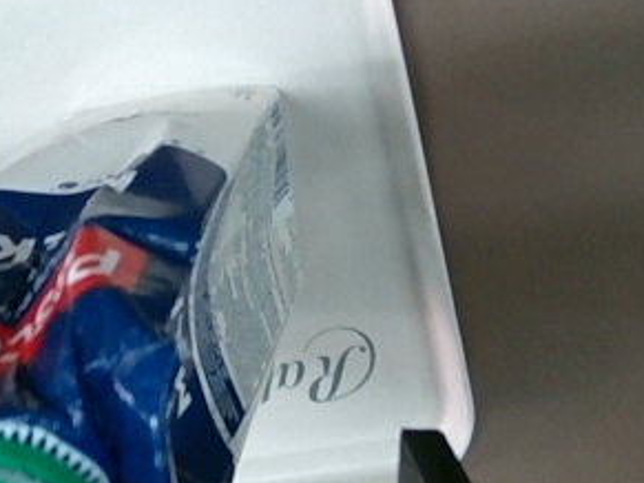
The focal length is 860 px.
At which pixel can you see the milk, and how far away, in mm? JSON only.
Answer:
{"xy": [71, 335], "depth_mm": 108}

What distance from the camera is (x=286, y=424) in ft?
1.05

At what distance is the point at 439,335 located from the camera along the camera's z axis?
1.000ft

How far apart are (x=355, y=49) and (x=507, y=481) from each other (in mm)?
165

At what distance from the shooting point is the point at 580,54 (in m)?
0.28

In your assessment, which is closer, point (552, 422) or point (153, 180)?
point (153, 180)

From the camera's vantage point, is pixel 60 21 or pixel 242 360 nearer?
pixel 242 360

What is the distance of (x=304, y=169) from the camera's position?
0.945ft

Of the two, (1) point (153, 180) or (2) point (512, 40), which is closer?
(1) point (153, 180)

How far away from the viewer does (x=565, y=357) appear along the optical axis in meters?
0.31

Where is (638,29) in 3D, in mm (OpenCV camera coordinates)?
(98, -66, 274)

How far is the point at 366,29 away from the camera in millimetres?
272

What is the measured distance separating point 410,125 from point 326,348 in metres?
0.09

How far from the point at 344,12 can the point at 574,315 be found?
12.9 centimetres

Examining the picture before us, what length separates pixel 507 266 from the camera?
30.1 cm

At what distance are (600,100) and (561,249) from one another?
0.167 ft

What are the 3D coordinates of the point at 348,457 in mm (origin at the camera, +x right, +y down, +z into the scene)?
(8, 77, 322)

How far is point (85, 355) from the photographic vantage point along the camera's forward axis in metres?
0.11
